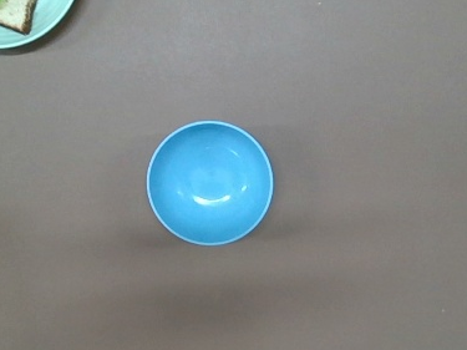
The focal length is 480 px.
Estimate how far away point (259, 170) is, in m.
0.526
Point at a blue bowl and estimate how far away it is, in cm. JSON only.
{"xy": [209, 173], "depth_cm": 54.8}
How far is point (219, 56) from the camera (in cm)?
53.7
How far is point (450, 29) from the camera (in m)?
0.529
